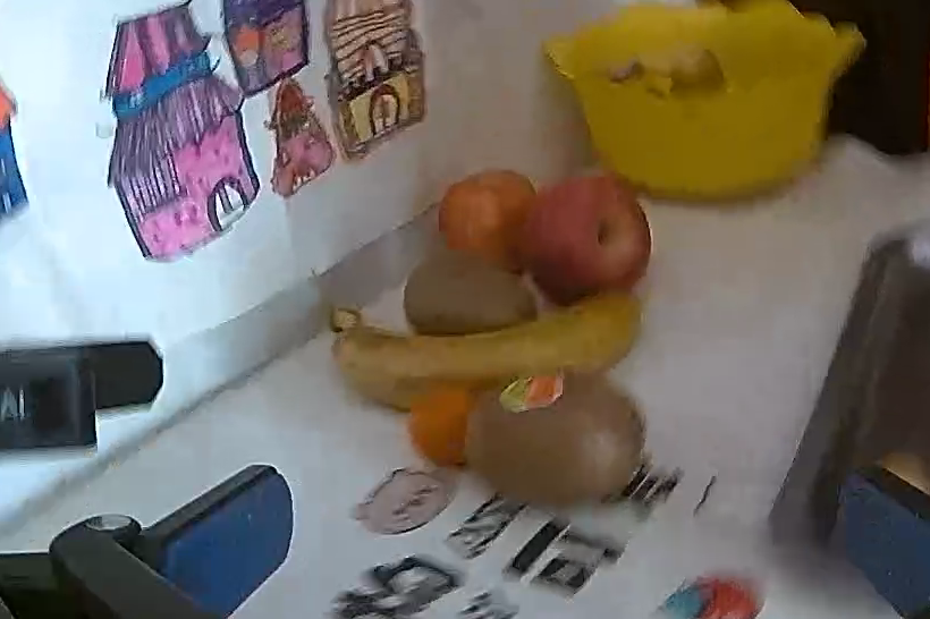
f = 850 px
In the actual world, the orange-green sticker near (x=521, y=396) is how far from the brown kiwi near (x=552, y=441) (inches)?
0.8 inches
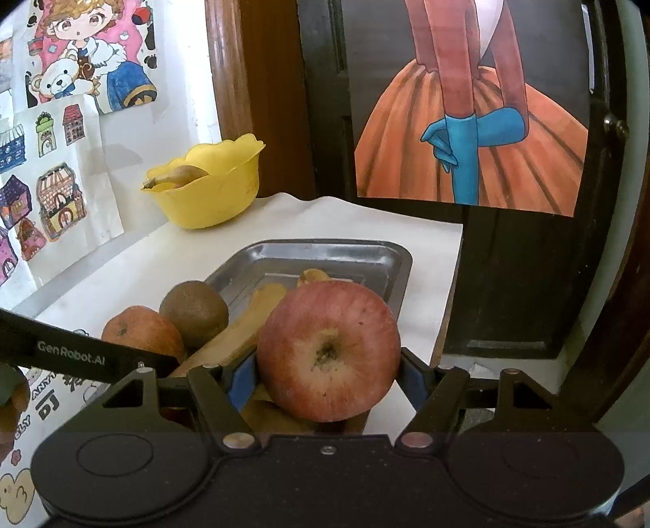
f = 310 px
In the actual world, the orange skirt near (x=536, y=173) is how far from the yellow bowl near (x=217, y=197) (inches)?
28.0 inches
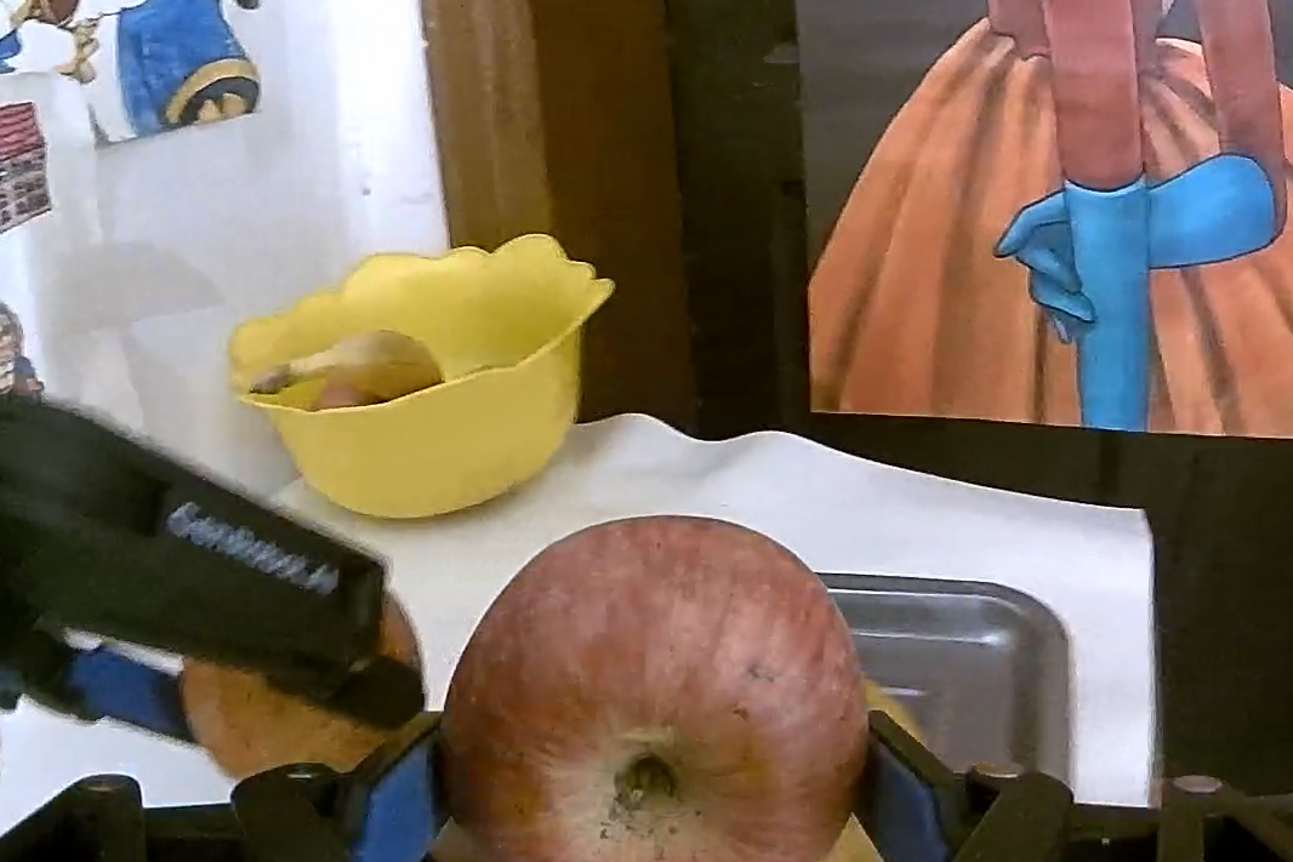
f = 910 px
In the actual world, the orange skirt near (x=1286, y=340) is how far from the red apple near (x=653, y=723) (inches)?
31.9 inches
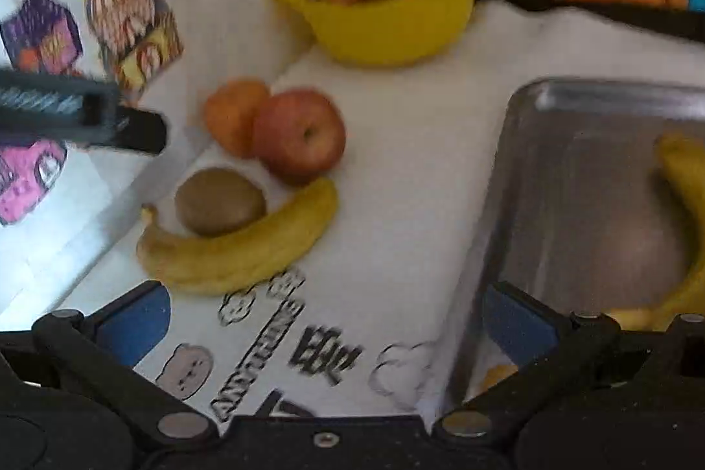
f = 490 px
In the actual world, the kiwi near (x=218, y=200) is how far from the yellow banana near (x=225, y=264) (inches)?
1.9 inches
